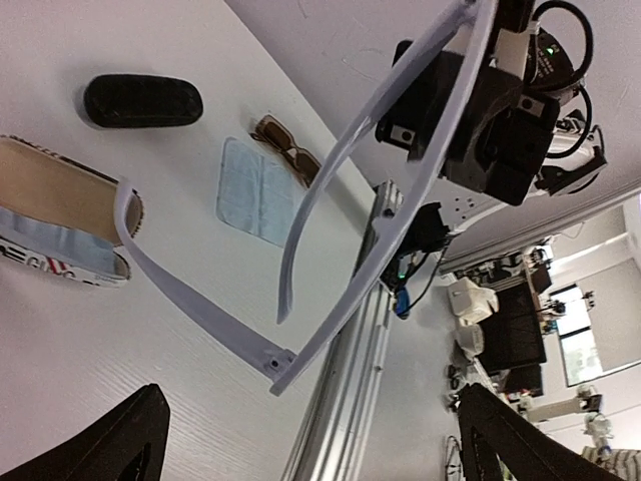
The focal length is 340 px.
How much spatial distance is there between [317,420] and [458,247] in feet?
2.219

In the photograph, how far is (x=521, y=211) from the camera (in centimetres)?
77.3

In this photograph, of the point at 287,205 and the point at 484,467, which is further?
the point at 287,205

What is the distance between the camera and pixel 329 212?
0.601 m

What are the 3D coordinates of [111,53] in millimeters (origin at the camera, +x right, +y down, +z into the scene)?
(-260, -236, 349)

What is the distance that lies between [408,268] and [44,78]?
27.78 inches

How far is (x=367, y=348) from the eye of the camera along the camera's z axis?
52.4 cm

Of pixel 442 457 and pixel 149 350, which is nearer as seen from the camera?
pixel 149 350

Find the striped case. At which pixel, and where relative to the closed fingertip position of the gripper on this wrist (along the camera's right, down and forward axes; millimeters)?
(49, 190), offset (-221, -90, 136)

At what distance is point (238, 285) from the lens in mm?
393

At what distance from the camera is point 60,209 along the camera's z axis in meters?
0.240

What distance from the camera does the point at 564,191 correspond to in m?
0.418

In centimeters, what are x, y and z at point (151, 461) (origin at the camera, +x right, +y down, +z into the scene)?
(-4.8, 6.8, 7.9)

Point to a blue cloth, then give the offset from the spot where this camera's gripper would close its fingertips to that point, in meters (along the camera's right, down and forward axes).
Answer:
(49, 235), offset (-0.220, -0.052, 0.137)

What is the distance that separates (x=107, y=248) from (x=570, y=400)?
48.26 inches

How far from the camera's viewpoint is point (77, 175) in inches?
9.41

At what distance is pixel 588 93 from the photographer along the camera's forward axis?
526 mm

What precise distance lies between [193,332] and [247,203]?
19.3 cm

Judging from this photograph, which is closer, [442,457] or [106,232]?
[106,232]

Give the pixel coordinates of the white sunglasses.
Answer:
(200, 299)
